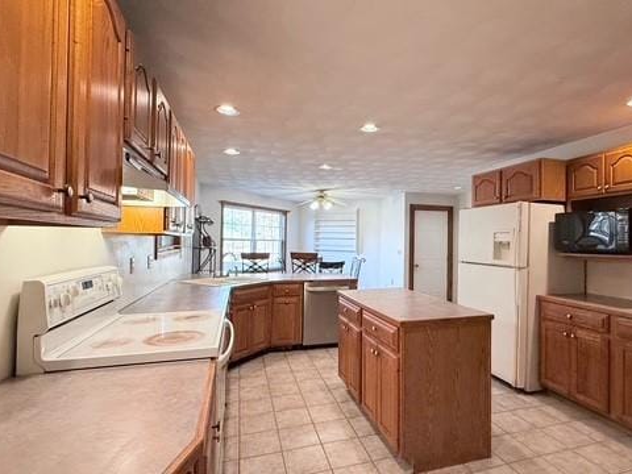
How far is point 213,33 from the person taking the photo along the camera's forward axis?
180 cm

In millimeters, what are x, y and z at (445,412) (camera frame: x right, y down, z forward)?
(747, 1007, 2131)

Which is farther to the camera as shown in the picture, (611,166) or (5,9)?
(611,166)

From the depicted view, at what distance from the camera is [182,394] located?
1.15m

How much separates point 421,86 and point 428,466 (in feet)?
7.28

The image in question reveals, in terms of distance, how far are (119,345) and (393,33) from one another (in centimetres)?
175

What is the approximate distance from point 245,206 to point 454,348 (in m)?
5.80

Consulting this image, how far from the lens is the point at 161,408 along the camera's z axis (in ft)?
3.47

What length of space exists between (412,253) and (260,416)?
4605mm

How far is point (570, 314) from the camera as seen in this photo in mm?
2815

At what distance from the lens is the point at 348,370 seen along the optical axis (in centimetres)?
304

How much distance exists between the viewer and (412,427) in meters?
2.09

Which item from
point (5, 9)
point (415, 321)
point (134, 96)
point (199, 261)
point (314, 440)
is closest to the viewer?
point (5, 9)

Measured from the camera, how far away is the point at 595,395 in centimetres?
260

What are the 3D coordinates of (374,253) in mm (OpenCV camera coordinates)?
(1271, 354, 8065)

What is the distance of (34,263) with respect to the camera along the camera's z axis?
1447mm

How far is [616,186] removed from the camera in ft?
8.92

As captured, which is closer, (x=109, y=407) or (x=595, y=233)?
(x=109, y=407)

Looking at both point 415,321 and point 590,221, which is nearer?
point 415,321

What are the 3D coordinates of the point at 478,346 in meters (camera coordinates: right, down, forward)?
(0.96, 0.65, 2.18)

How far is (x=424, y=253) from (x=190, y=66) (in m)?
5.55

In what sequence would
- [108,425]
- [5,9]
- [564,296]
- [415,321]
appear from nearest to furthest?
1. [5,9]
2. [108,425]
3. [415,321]
4. [564,296]

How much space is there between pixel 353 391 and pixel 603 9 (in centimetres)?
270
